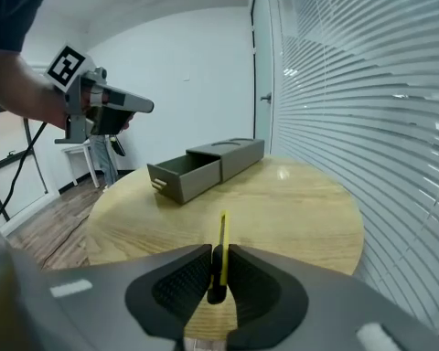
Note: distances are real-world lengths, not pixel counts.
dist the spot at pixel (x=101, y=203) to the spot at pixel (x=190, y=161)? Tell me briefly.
Looks like 22.3cm.

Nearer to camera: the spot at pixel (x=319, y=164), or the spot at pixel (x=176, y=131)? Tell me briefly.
It's the spot at pixel (x=319, y=164).

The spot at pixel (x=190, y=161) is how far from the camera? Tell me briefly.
Depth: 34.2cm.

